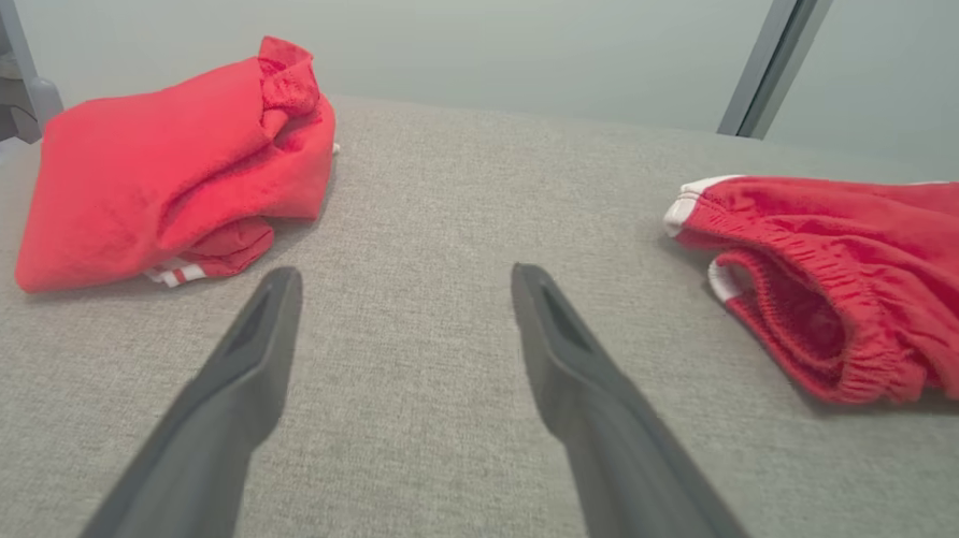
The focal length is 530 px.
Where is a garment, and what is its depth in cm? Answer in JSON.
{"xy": [180, 162], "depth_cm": 22.5}
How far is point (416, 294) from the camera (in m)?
0.235
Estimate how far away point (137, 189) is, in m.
0.219
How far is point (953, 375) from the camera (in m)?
0.184
